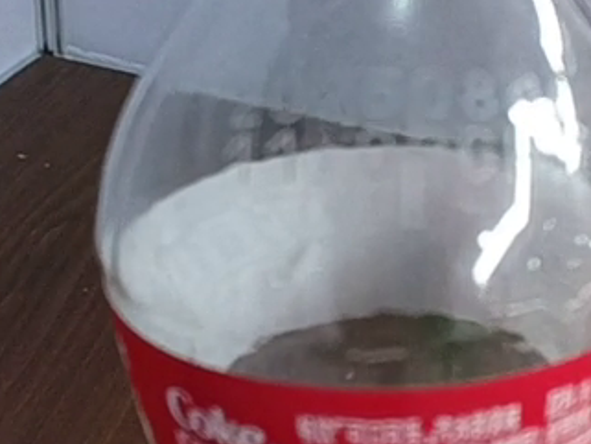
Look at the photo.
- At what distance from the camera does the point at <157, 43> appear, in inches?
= 31.9
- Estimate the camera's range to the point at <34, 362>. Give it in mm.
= 429
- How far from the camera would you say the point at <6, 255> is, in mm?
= 509
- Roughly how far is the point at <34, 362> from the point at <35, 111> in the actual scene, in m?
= 0.367
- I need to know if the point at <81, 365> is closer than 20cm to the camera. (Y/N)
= N
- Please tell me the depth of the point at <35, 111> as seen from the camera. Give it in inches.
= 27.2
